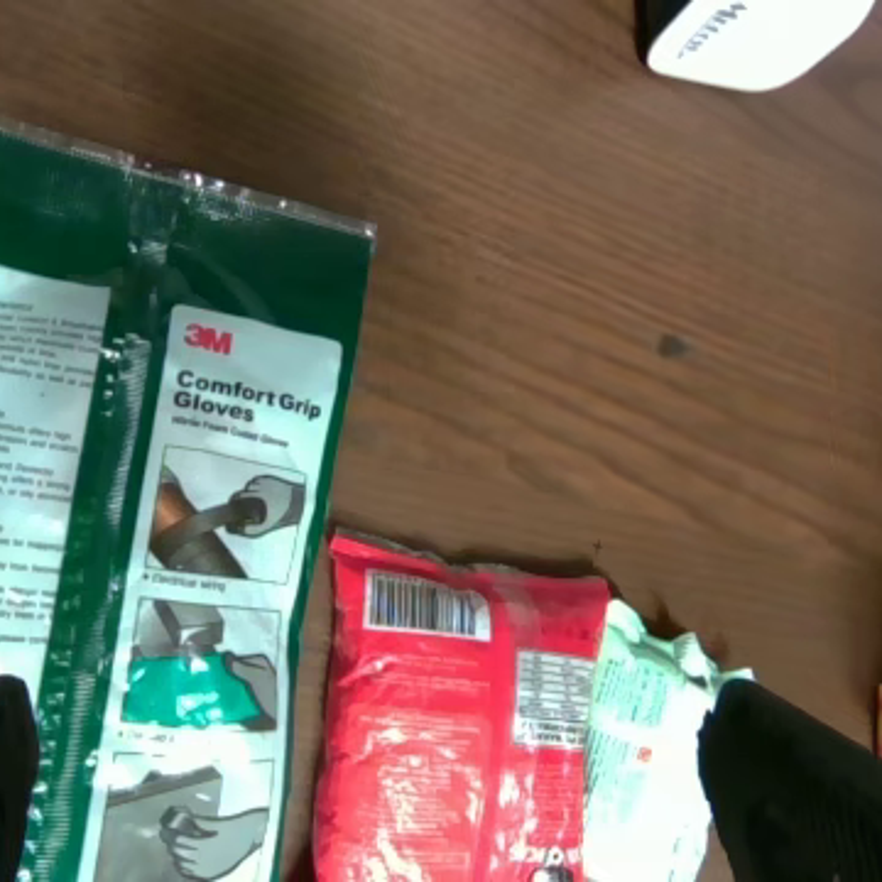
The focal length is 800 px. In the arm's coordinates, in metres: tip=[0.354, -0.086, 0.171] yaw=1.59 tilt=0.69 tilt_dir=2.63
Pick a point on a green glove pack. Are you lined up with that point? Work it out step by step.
Green glove pack: pixel (131, 341)
Spot straight below the gripper: (153, 614)
Gap right in the image ≈ -0.010 m
Gap up in the image ≈ 0.085 m
Image right, in the arm's axes = (cos(yaw), sin(yaw)) = (cos(1.59), sin(1.59)) = (-0.019, 1.000)
Image up, in the arm's axes = (-sin(yaw), cos(yaw)) = (-1.000, -0.019)
Move = gap right * image right + gap up * image up = -0.010 * (-0.019, 1.000) + 0.085 * (-1.000, -0.019) = (-0.085, -0.012) m
Target = tip + move = (0.354, -0.086) + (-0.085, -0.012) = (0.269, -0.098) m
Distance to move = sqrt((-0.085)^2 + (-0.012)^2) = 0.086 m
Lined up (within 0.02 m)? 0.086 >= 0.02, so no
